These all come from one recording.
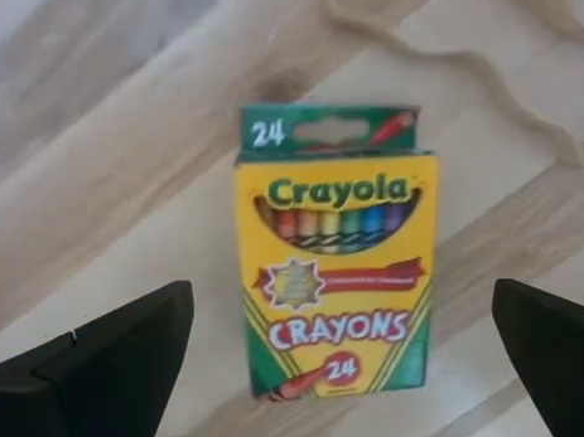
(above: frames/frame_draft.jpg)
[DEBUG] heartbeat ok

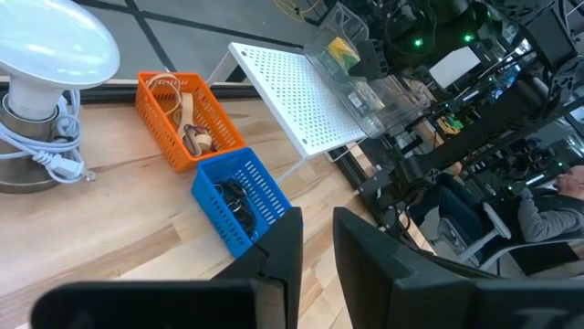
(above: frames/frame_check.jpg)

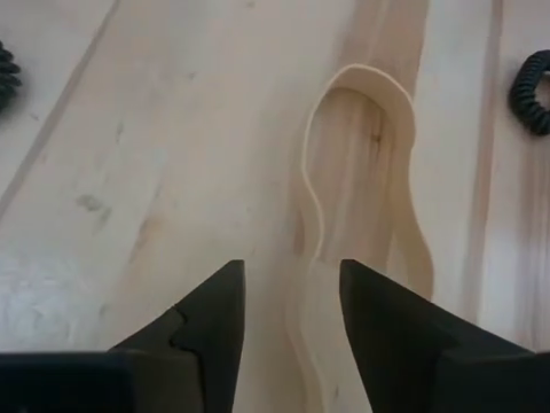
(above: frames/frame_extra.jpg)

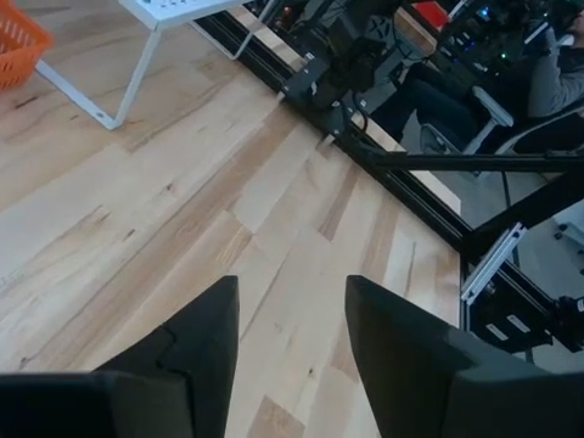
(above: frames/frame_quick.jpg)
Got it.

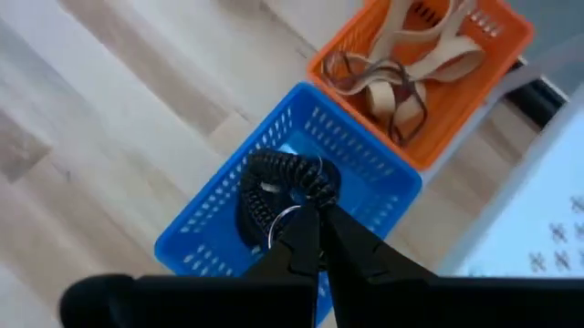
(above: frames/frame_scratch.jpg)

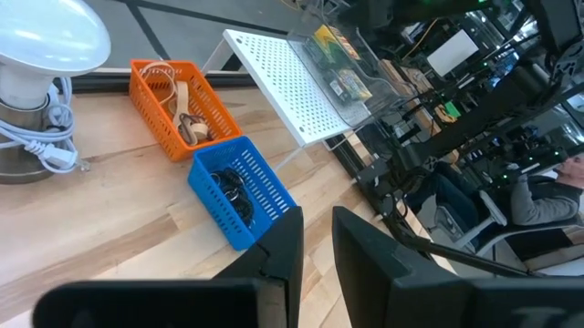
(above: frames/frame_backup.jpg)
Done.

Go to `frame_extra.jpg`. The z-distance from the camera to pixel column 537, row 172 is 181 millimetres.
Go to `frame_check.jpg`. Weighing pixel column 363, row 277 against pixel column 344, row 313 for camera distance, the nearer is pixel column 363, row 277.
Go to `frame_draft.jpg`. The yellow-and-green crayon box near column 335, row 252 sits 143 millimetres from the camera.
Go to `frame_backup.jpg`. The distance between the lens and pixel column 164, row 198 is 386 millimetres.
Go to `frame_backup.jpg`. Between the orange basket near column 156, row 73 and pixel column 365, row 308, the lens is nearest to pixel column 365, row 308.
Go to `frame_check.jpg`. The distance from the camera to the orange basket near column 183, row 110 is 461 millimetres.
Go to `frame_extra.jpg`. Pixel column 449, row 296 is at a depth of 148 millimetres.
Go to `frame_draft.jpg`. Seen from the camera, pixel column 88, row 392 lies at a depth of 65 millimetres.
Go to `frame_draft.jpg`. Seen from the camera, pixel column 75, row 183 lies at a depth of 163 millimetres.
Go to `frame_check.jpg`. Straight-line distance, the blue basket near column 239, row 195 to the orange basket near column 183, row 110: 161 millimetres.
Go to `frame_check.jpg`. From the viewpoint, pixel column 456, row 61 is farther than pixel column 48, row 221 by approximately 1520 millimetres.
